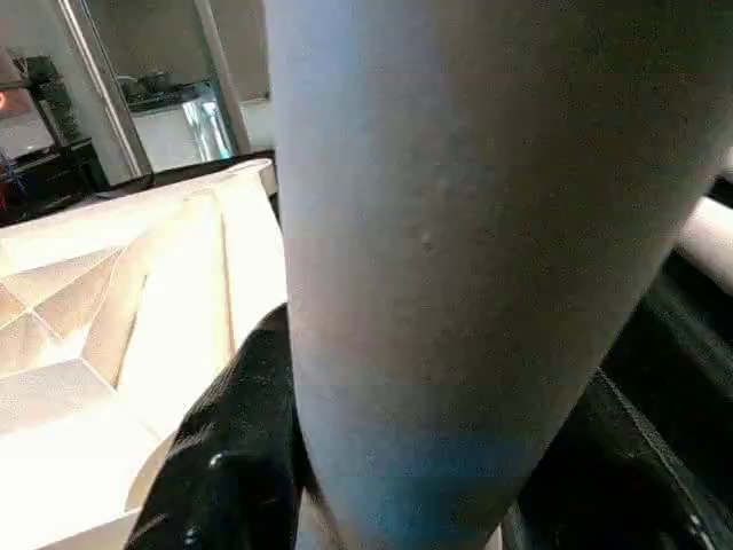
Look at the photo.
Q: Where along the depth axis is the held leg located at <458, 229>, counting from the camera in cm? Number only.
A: 4.5
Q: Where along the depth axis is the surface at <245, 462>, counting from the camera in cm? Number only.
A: 6.0
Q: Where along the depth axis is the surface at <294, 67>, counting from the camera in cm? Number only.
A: 4.6
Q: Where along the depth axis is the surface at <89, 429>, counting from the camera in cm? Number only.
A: 20.9
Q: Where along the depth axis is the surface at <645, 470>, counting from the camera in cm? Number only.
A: 5.9
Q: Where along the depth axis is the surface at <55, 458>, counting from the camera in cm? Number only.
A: 19.9
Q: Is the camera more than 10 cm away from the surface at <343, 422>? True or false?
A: false
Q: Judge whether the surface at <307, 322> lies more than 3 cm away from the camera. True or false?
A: true
